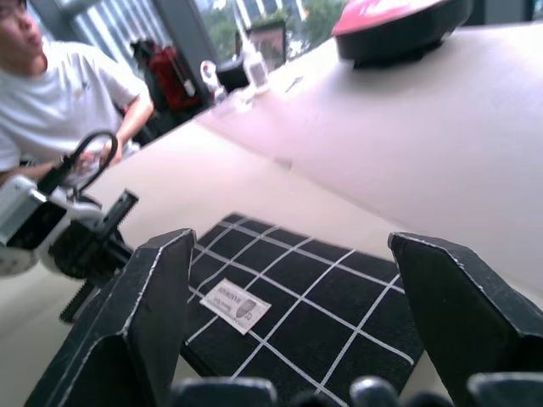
I'm curious how wide the white label near (238, 307) is. Give it in inches.
1.0 inches

